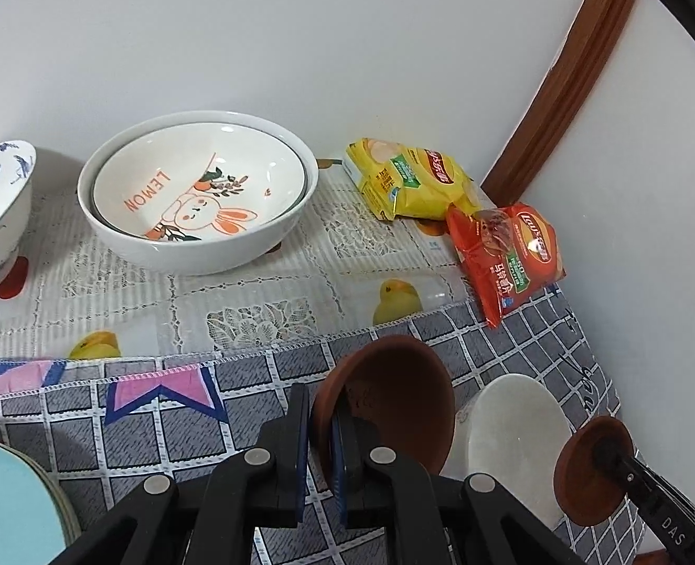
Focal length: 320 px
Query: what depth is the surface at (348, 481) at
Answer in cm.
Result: 6.8 cm.
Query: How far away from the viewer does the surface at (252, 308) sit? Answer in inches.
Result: 9.1 in.
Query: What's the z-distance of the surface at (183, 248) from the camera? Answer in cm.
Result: 17.2 cm.
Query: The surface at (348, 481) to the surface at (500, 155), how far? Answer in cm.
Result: 63.4 cm.
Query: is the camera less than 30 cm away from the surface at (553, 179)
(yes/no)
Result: No.
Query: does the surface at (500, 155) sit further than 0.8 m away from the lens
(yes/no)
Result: No.
